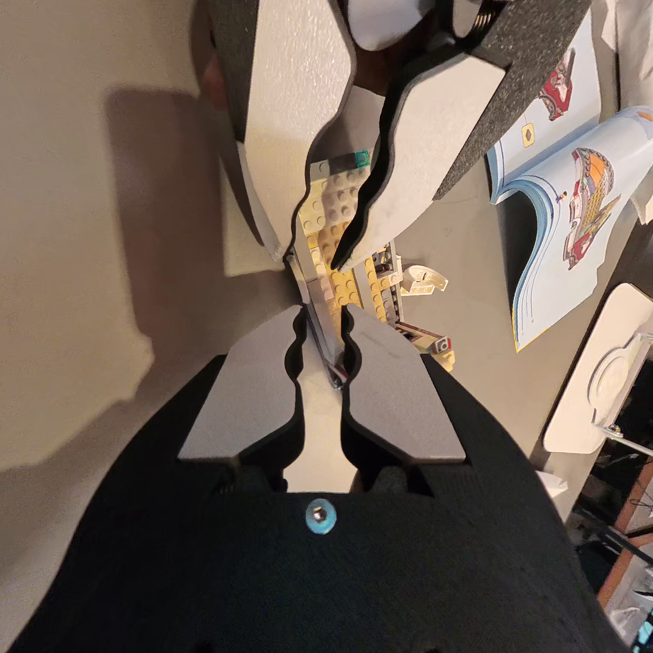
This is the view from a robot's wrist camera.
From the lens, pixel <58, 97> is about 118mm away.
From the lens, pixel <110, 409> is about 155mm away.
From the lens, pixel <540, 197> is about 192mm away.
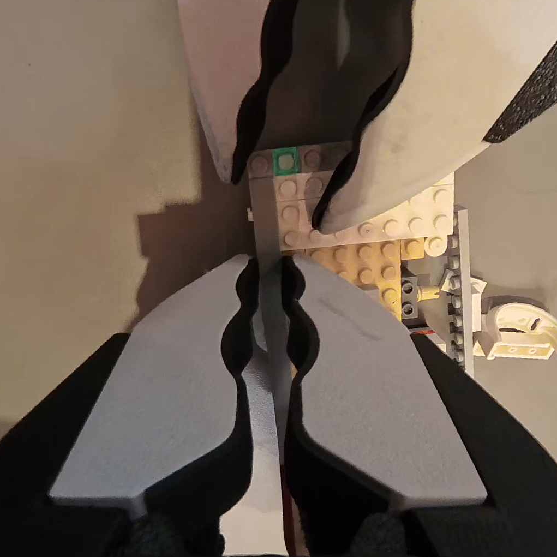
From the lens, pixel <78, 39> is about 146mm away.
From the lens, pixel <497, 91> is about 86mm away.
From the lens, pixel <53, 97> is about 151mm away.
